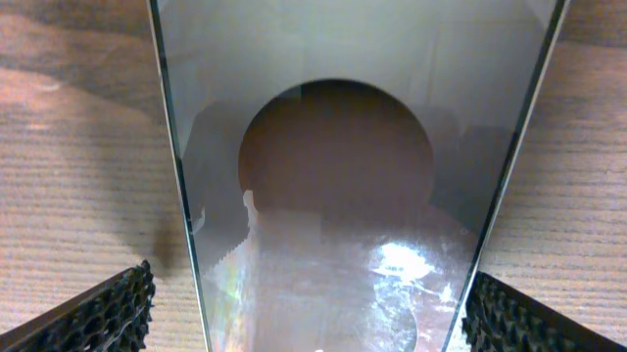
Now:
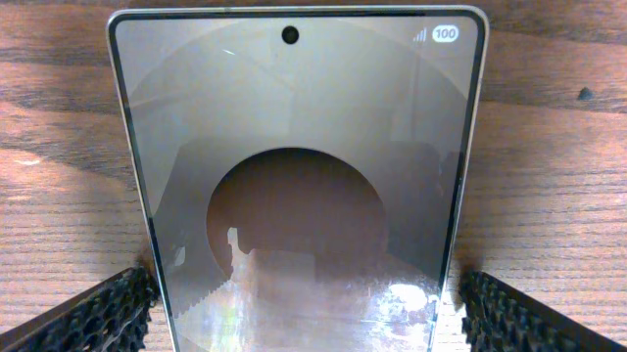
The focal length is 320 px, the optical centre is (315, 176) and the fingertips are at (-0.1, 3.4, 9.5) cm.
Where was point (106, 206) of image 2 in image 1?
[130, 140]
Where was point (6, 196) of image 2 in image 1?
[23, 123]
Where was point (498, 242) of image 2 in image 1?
[542, 201]
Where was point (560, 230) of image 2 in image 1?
[613, 191]
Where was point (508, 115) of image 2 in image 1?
[579, 58]
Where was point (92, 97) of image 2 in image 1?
[117, 14]
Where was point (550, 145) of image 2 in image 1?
[619, 95]
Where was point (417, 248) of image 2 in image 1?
[466, 201]
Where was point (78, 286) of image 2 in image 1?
[100, 224]
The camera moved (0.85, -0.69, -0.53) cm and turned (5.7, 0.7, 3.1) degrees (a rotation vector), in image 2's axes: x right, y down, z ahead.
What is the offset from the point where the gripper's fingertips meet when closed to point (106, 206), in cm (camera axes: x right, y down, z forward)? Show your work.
Same point in image 1: (130, 140)
Lens distortion: small
Corrected for the turn = (130, 140) rotated by (-5.7, -0.7, -3.1) degrees = (125, 182)
Disparity in y = 182 − 206 = -24 px
Pixels from centre = 182 − 176 = 6 px
Depth = (focal length × move down − pixels from centre × move ahead) / disparity = (320 × (-0.69) − 6 × (-0.53)) / (-24) = (-220.8 − (-3.18)) / (-24) = -217.62 / (-24) = 9.1 cm
Right of the camera = (x − centre x) × depth / focal length = (106 − 315) × 9.1 / 320 = -5.9 cm
Down from the camera = (y − centre y) × depth / focal length = (206 − 176) × 9.1 / 320 = 0.9 cm
Offset = (right, down, depth) − fingertips = (-5.9, 0.9, 9.1) − (-0.1, 3.4, 9.5) = (-5.8, -2.5, -0.4) cm
Is that point where the fingertips would close? no
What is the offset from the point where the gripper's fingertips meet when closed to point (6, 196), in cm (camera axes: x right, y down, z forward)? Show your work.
Same point in image 1: (23, 123)
Lens distortion: small
Corrected for the turn = (23, 123) rotated by (-5.7, -0.7, -3.1) degrees = (17, 171)
Disparity in y = 171 − 196 = -25 px
Pixels from centre = 171 − 176 = -5 px
Depth = (focal length × move down − pixels from centre × move ahead) / disparity = (320 × (-0.69) − (-5) × (-0.53)) / (-25) = (-220.8 − 2.65) / (-25) = -223.45 / (-25) = 8.9 cm
Right of the camera ≈ -8.7 cm
Down from the camera ≈ 0.6 cm
Offset = (right, down, depth) − fingertips = (-8.7, 0.6, 8.9) − (-0.1, 3.4, 9.5) = (-8.6, -2.8, -0.6) cm
Is that point where the fingertips would close? no
